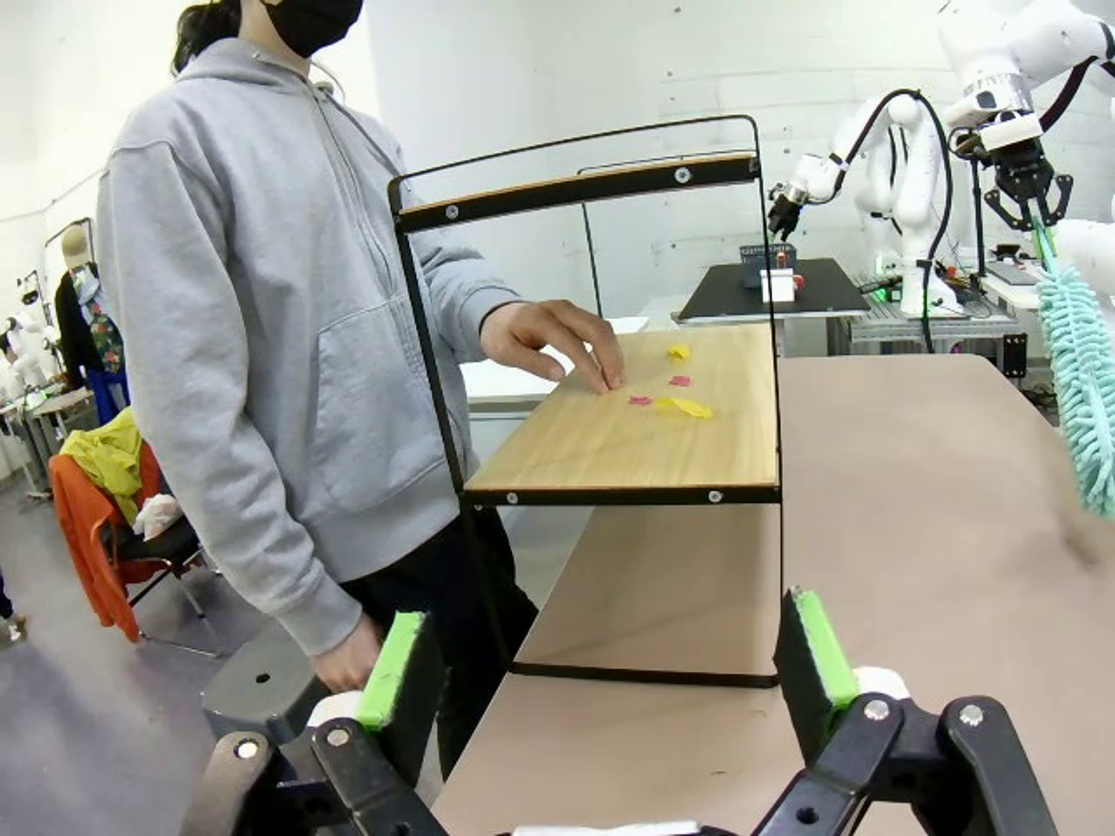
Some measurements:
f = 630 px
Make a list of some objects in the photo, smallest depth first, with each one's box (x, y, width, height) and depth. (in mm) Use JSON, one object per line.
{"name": "clothed mannequin", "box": [98, 0, 526, 772], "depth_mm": 491}
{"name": "gray plastic stool", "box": [202, 622, 127, 123], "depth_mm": 1118}
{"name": "orange jacket", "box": [49, 444, 115, 199], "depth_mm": 1662}
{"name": "yellow cloth", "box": [61, 408, 82, 116], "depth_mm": 1875}
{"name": "black table", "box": [676, 258, 193, 97], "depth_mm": 2099}

